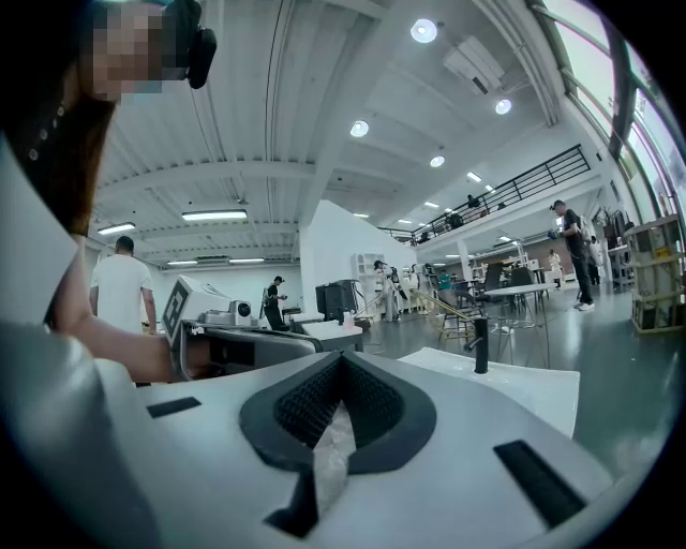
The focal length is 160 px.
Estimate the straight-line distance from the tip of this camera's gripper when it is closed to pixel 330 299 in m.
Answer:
3.122

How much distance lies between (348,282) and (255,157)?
8.409ft

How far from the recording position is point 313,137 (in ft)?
5.133

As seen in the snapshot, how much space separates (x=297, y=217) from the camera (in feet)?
11.589

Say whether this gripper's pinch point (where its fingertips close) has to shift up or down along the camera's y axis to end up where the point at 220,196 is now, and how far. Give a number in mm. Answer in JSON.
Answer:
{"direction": "up", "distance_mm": 1380}

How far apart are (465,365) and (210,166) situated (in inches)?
115.58

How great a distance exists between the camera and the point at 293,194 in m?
2.659

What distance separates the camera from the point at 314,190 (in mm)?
2267

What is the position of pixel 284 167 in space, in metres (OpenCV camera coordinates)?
(-0.760, -1.411, 1.861)

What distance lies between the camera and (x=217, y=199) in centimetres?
230.6

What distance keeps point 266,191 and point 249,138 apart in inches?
42.92

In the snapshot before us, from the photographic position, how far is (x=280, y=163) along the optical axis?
72.55 inches

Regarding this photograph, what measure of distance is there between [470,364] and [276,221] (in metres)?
4.040

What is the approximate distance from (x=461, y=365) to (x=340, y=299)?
262.1cm

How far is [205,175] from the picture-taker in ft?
4.975

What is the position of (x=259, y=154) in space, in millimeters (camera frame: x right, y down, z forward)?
(-1044, -1519, 1661)

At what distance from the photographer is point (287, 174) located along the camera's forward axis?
1.900 m

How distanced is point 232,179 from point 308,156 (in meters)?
1.211

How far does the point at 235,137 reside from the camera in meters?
1.306

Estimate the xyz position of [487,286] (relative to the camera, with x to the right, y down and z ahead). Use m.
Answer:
(2.145, 0.192, 1.910)
